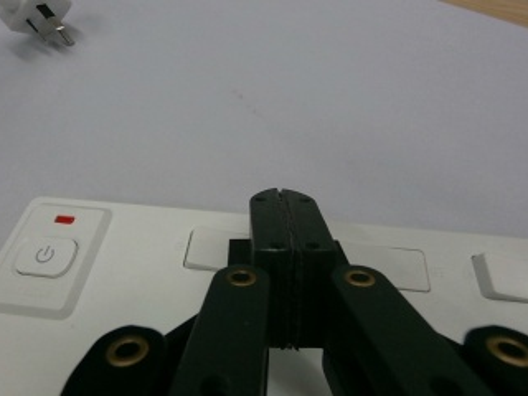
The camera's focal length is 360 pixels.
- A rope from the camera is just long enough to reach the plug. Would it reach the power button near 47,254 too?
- yes
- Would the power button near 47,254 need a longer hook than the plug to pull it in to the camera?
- no
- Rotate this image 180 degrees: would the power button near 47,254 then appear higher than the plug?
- yes
